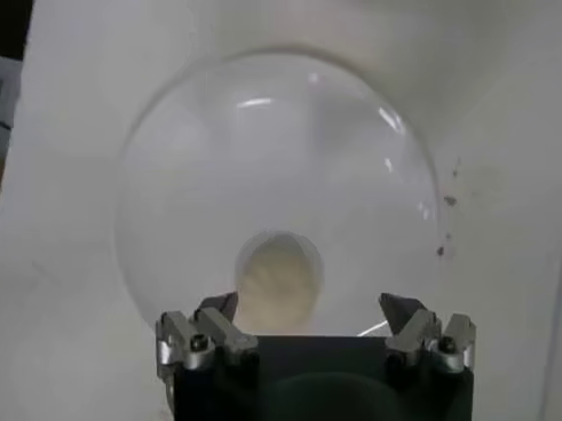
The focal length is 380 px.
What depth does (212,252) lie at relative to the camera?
14.42 inches

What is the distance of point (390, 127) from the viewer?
375 millimetres

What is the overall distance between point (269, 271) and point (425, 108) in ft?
0.766

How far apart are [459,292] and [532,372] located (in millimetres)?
131

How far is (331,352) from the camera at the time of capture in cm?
14.8

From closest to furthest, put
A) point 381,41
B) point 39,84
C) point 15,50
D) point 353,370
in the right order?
1. point 353,370
2. point 39,84
3. point 381,41
4. point 15,50

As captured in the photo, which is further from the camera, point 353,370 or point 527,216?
point 527,216

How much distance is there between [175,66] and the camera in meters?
0.366

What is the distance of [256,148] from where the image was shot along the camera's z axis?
36.8 cm

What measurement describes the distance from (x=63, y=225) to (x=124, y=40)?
7.19 inches

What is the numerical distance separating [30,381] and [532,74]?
0.595m

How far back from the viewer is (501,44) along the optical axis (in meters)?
0.401

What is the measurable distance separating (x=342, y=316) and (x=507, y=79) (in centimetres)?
30.9

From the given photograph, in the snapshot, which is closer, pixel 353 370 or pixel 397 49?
pixel 353 370

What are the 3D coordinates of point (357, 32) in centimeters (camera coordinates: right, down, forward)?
(7.8, -18.1, 38.5)

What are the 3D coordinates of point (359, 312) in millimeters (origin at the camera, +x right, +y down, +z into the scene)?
(80, 104, 381)

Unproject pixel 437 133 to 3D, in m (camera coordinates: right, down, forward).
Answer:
(0.165, -0.081, 0.394)

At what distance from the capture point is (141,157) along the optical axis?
0.345m

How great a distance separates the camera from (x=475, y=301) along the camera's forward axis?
0.402 m

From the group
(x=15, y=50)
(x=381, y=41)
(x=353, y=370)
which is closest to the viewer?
(x=353, y=370)

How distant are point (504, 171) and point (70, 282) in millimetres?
454

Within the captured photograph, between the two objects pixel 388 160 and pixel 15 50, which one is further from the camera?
pixel 15 50

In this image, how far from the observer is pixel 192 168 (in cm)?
35.9
